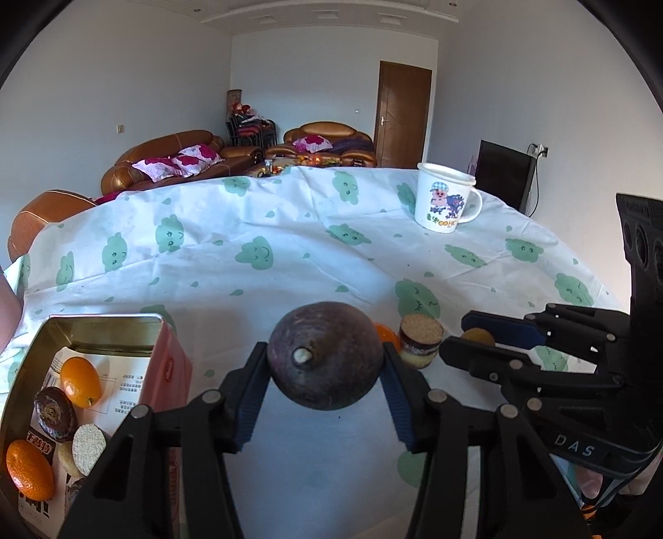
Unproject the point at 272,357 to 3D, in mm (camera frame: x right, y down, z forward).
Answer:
(-21, 29, 97)

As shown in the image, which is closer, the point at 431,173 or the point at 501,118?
the point at 431,173

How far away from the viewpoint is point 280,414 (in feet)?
0.462

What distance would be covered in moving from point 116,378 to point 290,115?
4.499 metres

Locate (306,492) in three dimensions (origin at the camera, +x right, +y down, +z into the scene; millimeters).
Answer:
(-9, 111, 101)

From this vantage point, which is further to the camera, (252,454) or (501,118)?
(501,118)

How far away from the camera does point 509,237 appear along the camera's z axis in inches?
12.70

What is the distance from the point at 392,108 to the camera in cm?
332.7

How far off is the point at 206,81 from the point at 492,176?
399.7 cm

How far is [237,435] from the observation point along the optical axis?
0.210 feet

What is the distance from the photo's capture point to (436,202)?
0.341 metres

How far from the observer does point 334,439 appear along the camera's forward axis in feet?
0.423

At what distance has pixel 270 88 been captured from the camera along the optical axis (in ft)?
10.766

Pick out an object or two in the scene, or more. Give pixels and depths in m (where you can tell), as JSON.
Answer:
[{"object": "open pink tin", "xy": [103, 327]}, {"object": "dark purple round fruit", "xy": [324, 354], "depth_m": 0.088}]

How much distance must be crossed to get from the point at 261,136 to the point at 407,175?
375.9 centimetres

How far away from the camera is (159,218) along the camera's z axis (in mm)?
292

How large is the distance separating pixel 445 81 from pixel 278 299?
13.805 ft

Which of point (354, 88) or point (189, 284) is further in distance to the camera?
point (354, 88)
